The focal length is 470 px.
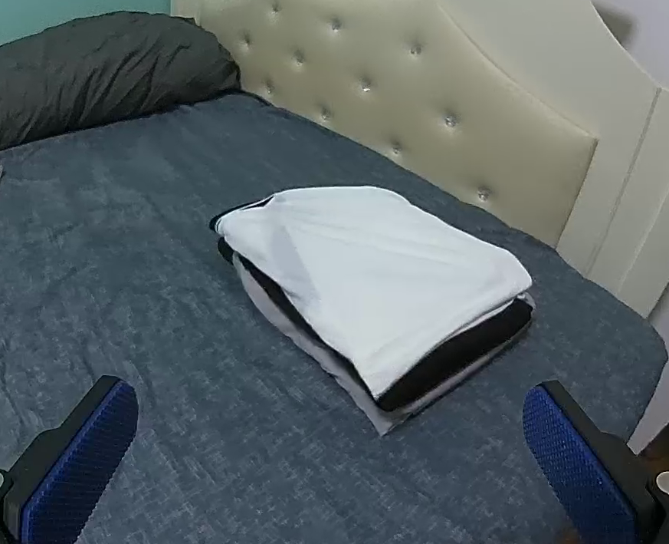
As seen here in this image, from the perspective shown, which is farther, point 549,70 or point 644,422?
point 644,422

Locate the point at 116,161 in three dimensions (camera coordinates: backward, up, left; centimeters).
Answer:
(-79.6, 20.0, 40.3)

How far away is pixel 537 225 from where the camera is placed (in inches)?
27.00

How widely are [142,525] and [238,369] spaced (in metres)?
0.201

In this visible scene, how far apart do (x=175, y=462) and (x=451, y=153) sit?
608 millimetres

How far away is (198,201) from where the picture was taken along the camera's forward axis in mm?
725

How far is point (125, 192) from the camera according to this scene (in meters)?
0.726

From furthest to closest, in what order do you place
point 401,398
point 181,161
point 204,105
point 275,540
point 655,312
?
point 204,105, point 181,161, point 655,312, point 401,398, point 275,540

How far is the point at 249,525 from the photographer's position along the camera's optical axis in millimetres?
352

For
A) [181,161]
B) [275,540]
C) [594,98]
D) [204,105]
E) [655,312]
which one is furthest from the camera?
[204,105]

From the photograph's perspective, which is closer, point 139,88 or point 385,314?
point 385,314

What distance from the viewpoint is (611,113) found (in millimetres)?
544

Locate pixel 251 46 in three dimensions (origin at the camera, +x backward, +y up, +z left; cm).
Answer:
(-97.3, 50.4, 18.6)

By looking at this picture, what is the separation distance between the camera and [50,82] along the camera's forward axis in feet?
2.503

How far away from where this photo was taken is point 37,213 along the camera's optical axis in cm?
65.0

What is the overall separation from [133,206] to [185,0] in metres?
0.757

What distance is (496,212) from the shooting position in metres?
0.727

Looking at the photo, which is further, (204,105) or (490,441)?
(204,105)

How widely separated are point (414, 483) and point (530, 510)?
0.116 meters

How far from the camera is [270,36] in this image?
920 mm

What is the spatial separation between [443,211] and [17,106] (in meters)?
0.816

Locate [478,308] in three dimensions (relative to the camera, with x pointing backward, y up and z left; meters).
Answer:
(-0.454, -0.036, -0.142)

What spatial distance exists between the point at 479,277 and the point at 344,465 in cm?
23.4
